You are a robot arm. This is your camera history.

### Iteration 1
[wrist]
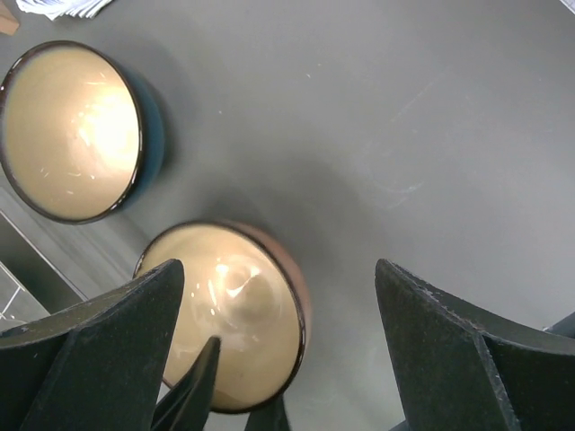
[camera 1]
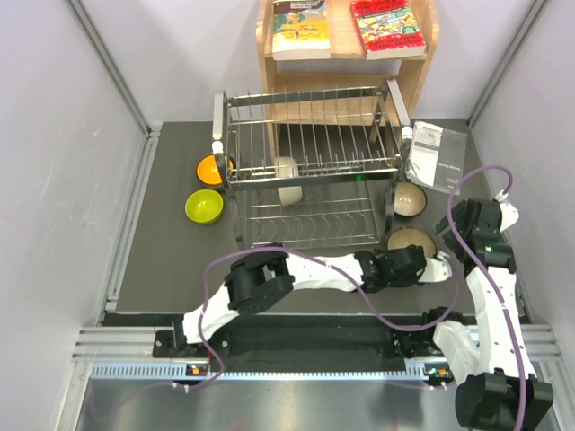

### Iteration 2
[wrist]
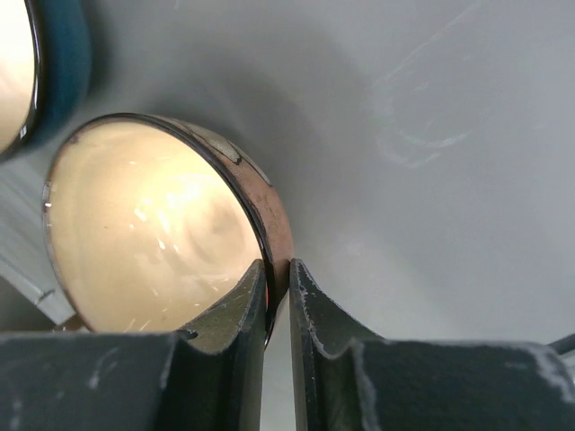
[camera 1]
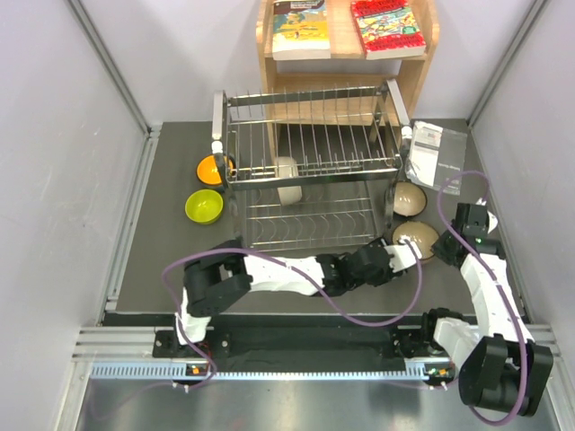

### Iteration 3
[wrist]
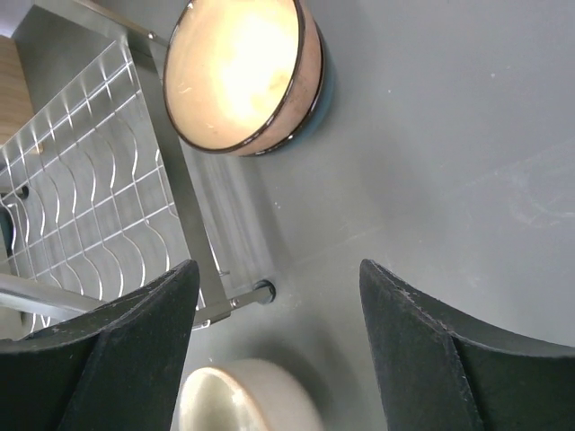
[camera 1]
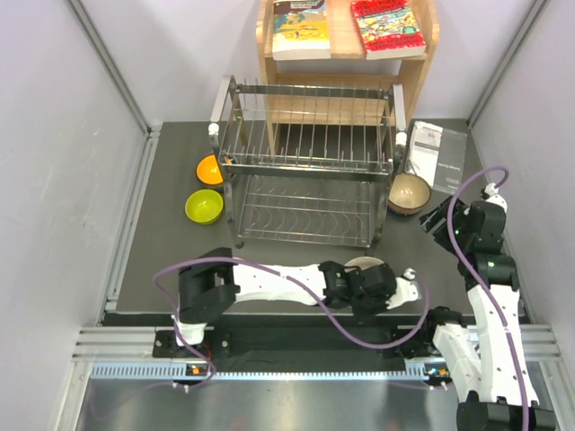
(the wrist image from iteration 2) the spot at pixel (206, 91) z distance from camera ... 19.4 centimeters
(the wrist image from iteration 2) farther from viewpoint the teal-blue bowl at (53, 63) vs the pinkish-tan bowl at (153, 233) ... the pinkish-tan bowl
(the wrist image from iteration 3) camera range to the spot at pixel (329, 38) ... 31.1 centimeters
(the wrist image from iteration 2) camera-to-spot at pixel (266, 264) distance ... 13.4 centimeters
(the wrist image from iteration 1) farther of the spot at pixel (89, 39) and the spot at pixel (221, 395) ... the spot at pixel (89, 39)
